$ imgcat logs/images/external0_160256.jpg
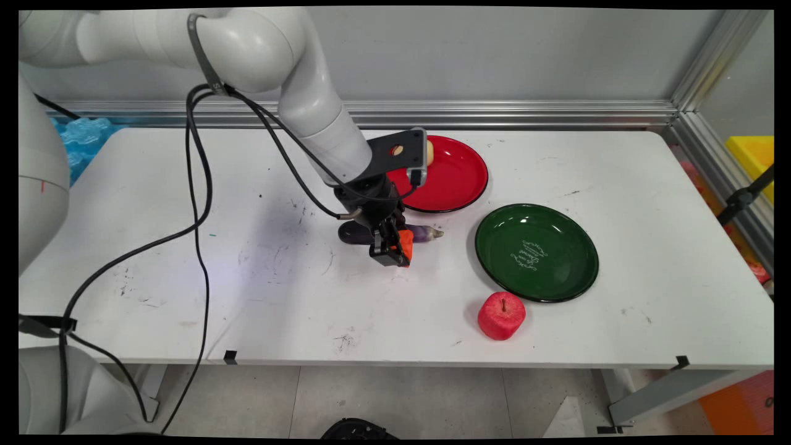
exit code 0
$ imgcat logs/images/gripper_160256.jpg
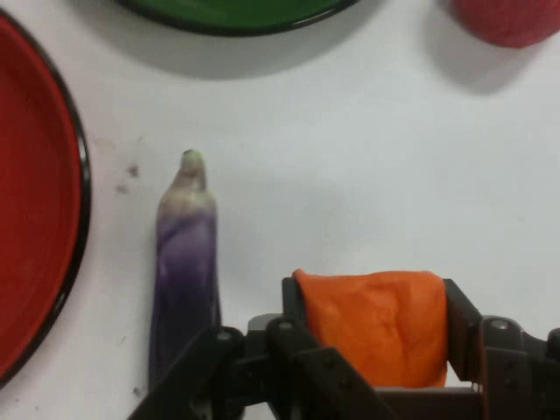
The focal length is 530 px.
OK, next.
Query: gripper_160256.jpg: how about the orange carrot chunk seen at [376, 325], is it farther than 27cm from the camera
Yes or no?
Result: no
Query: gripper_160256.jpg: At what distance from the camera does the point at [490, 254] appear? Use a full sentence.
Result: The distance from the camera to the point at [490, 254] is 27.9cm.
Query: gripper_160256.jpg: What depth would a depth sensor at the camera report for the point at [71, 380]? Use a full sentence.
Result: The depth of the point at [71, 380] is 27.3cm.
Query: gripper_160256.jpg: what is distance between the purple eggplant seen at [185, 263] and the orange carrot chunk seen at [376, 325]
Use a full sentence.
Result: The Euclidean distance from the purple eggplant seen at [185, 263] to the orange carrot chunk seen at [376, 325] measures 12.4cm.
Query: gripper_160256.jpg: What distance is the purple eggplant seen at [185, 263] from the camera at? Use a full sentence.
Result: The range from the camera to the purple eggplant seen at [185, 263] is 25.3cm.
